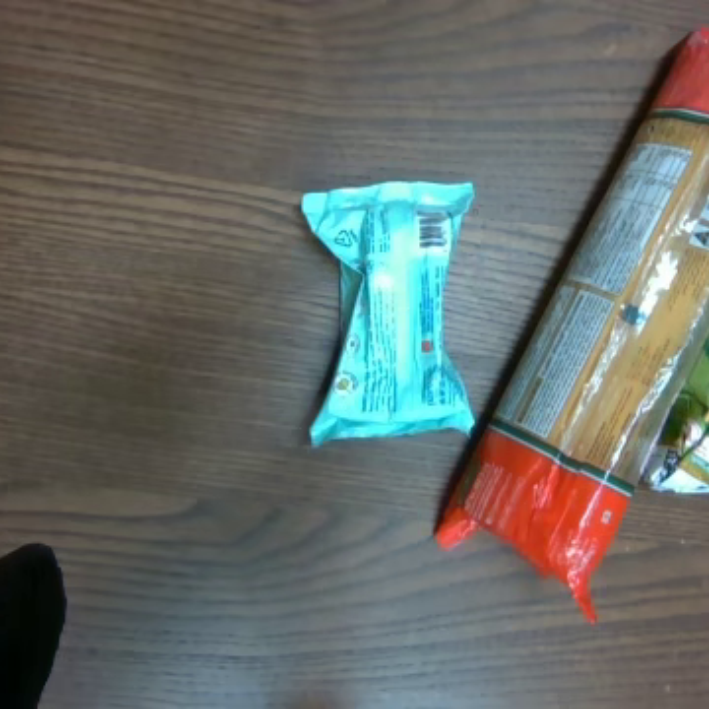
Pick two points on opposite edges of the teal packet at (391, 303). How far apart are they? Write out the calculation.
Actual size ≈ 12.3 cm
Opposite edges: (387, 184), (397, 434)
Size in pixels = √((397 − 387)² + (434 − 184)²) = 250 px
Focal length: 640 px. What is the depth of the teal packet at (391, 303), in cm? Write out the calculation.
Depth = focal length × actual size / size in pixels = 640 × 12.3 / 250 = 31.5 cm
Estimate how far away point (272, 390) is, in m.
0.330
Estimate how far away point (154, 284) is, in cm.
32.2
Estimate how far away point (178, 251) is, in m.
0.323
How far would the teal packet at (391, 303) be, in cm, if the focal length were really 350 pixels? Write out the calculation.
Depth = focal length × actual size / size in pixels = 350 × 12.3 / 250 = 17.2 cm
